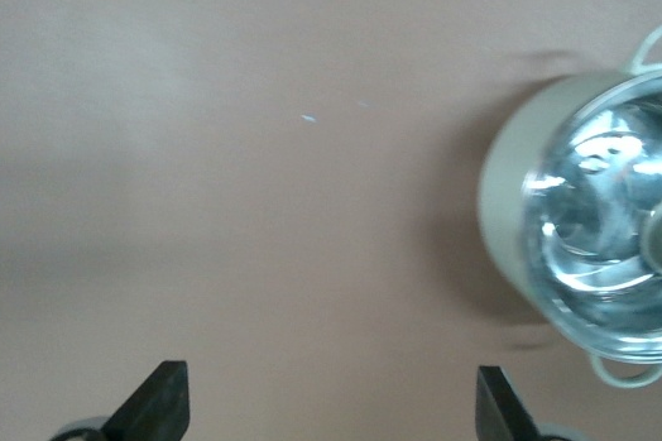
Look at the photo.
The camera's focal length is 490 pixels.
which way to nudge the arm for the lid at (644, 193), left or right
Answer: right
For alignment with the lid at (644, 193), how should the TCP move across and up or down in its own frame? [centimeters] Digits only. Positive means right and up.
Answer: 23.7, 5.2
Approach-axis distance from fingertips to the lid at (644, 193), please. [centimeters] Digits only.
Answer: 23.5
